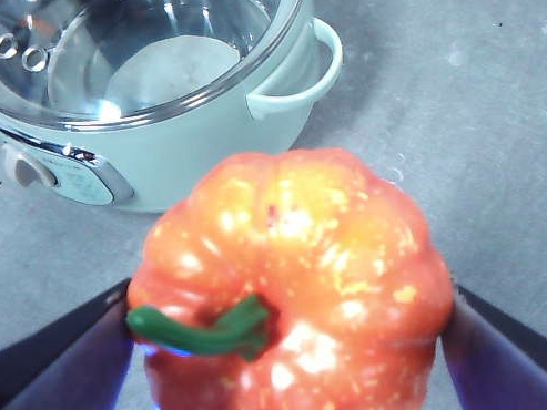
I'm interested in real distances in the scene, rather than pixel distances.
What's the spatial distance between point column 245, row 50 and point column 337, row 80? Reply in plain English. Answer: My estimate is 8.6 centimeters.
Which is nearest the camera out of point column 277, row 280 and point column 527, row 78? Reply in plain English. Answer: Going with point column 277, row 280.
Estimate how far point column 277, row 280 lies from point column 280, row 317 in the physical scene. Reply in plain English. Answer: My estimate is 0.7 centimeters.
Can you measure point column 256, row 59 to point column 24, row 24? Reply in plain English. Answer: About 21.7 centimeters apart.
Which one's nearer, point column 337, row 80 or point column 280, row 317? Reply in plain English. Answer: Should be point column 280, row 317.
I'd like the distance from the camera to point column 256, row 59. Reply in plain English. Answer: It's roughly 29.6 centimeters from the lens.
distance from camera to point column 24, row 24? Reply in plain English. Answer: Close to 39.7 centimeters.
